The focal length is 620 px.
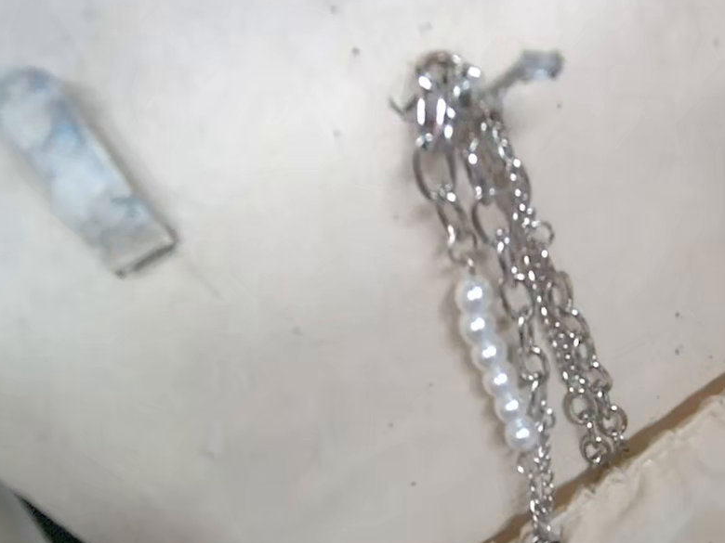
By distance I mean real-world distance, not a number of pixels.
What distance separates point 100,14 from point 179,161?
1.5 cm

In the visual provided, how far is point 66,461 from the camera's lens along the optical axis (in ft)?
0.293

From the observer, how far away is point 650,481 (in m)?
0.109

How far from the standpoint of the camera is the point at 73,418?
0.291ft

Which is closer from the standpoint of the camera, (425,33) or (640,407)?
(425,33)

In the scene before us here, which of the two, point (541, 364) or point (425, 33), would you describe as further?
point (541, 364)

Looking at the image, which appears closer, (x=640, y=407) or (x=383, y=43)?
(x=383, y=43)

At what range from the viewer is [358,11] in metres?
0.083

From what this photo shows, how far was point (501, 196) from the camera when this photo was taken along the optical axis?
0.094 m

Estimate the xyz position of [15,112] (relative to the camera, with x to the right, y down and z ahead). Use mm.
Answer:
(-33, -14, 76)

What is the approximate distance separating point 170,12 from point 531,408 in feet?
0.246

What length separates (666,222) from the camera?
103 mm

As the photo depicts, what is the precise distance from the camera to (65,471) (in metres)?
0.090

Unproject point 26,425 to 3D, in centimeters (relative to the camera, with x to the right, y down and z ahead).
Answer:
(-3.9, 1.9, 8.7)

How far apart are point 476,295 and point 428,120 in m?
0.026

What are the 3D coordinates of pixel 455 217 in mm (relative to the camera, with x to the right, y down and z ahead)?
(14, -7, 94)

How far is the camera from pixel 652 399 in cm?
11.6

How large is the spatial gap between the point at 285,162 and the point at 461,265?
1.11 inches

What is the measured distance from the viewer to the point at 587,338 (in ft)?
0.350

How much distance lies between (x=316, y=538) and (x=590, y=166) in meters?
0.073
